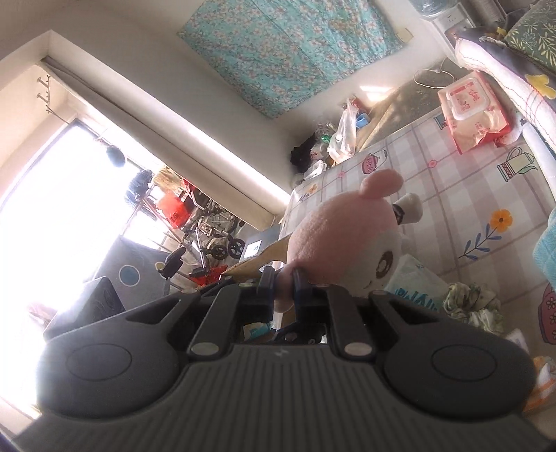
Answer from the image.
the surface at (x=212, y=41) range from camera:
1.64 m
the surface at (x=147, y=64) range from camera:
1.51 m
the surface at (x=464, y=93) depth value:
0.36 m
